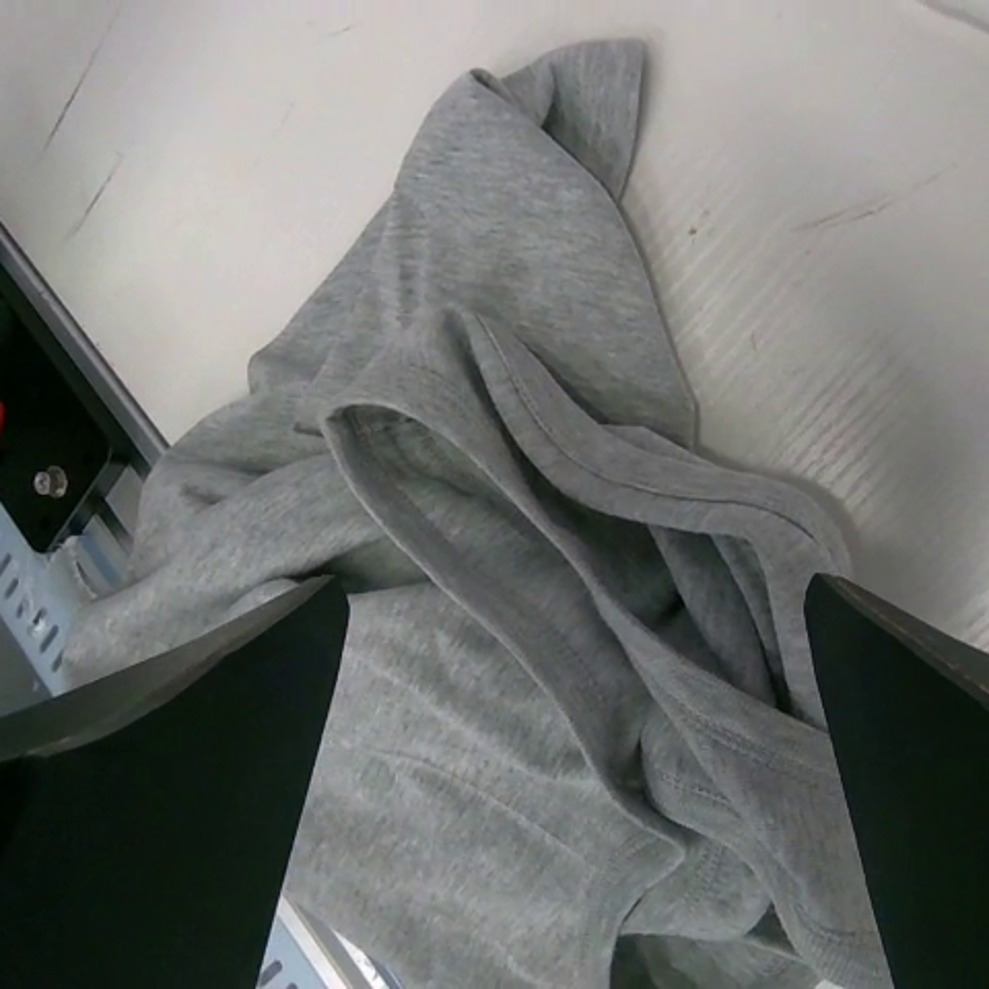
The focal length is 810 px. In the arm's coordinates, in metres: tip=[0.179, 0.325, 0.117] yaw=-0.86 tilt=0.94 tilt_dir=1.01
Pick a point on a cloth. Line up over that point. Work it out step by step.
Cloth: pixel (573, 788)
Going straight down, the gripper lands at: (663, 572)
Gap right in the picture: about -0.037 m
Gap up in the picture: about -0.070 m
Picture right, in the arm's axes = (cos(yaw), sin(yaw)) = (cos(-0.86), sin(-0.86)) = (0.652, -0.758)
Picture up, in the arm's axes = (-sin(yaw), cos(yaw)) = (0.758, 0.652)
Move = gap right * picture right + gap up * picture up = -0.037 * (0.652, -0.758) + (-0.070) * (0.758, 0.652) = (-0.077, -0.018) m
New position = tip + move = (0.179, 0.325) + (-0.077, -0.018) = (0.102, 0.307) m
Length of the move = sqrt((-0.077)^2 + (-0.018)^2) = 0.079 m
Lined up before moving (within 0.02 m)? 0.079 >= 0.02, so no
